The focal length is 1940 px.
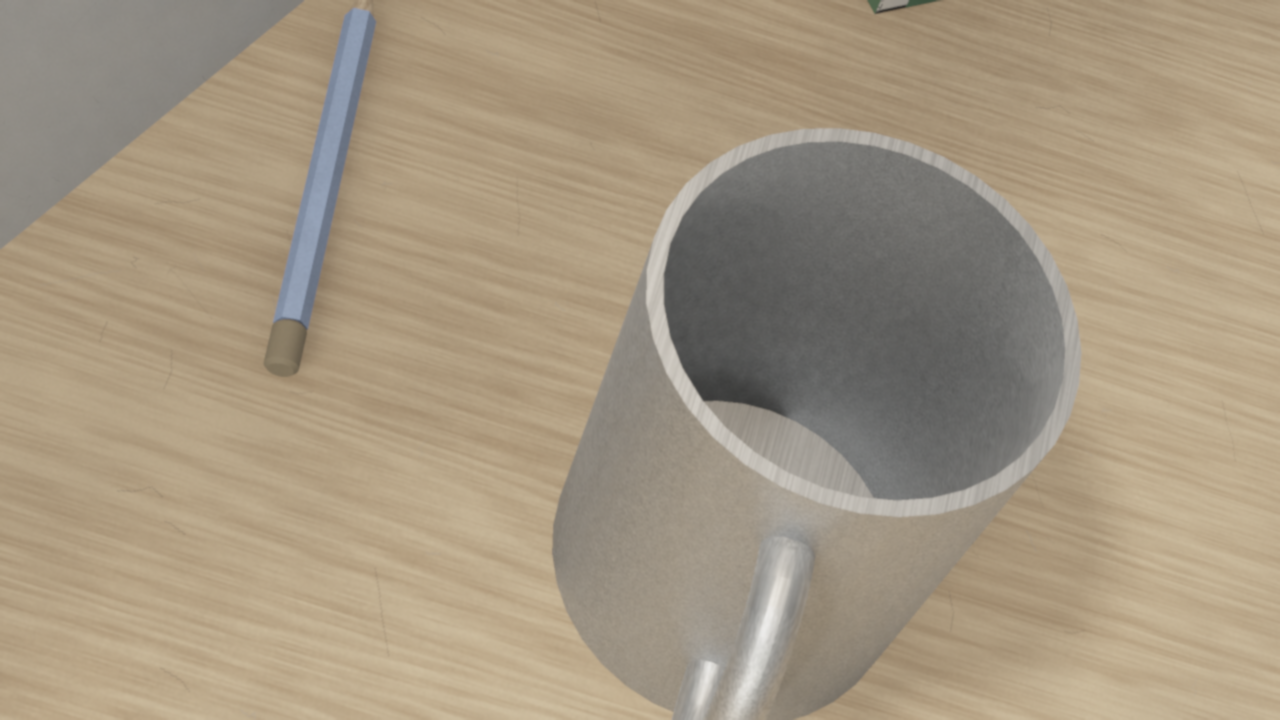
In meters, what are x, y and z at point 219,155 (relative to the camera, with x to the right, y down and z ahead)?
(-0.099, -0.048, 0.458)

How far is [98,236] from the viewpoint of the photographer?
44.1cm

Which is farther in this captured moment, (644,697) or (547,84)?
(547,84)

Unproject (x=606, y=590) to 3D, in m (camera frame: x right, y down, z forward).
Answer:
(-0.007, 0.047, 0.391)

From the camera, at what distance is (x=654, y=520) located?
35.7 cm

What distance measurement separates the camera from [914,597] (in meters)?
0.368

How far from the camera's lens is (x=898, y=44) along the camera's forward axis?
51.7 cm

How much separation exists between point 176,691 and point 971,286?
0.179 meters

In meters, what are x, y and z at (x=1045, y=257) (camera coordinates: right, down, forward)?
(0.074, -0.019, 0.356)

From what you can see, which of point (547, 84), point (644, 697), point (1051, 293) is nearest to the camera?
point (1051, 293)

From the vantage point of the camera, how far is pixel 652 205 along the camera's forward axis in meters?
0.475

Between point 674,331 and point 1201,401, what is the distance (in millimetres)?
151

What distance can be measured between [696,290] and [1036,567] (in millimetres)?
113

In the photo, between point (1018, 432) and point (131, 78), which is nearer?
point (1018, 432)

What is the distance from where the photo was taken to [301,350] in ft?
1.413

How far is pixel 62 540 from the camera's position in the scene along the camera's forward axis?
1.325ft

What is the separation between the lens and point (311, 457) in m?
0.424

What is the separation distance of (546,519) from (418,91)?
0.119 m

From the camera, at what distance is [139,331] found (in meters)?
0.431

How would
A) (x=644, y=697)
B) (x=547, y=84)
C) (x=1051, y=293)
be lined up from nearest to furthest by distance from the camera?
(x=1051, y=293), (x=644, y=697), (x=547, y=84)

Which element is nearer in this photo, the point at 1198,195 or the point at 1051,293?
the point at 1051,293

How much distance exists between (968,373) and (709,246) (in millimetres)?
59

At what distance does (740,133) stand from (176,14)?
0.469 feet
